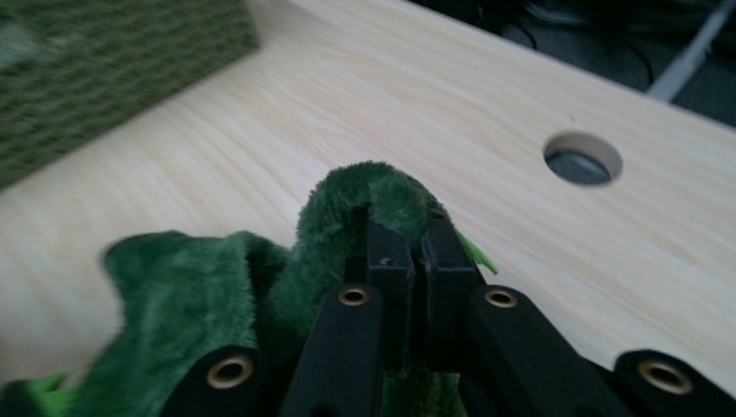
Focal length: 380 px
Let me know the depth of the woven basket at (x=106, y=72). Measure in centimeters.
28.1 centimeters
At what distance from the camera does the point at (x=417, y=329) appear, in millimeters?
85 millimeters
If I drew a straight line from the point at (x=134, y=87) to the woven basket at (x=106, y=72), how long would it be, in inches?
0.9 inches
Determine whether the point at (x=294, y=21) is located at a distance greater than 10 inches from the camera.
yes
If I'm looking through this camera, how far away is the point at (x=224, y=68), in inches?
13.5 inches
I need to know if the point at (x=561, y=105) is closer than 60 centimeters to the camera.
yes
